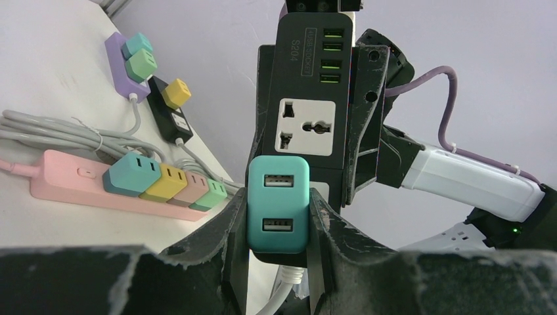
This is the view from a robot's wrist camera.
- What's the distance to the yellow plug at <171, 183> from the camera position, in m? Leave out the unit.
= 0.342
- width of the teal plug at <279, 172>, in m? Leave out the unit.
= 0.025
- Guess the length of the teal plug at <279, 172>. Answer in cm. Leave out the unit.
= 3.9
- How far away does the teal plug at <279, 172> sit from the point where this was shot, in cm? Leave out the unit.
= 11.7
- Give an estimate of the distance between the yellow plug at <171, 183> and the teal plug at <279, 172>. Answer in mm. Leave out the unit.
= 263
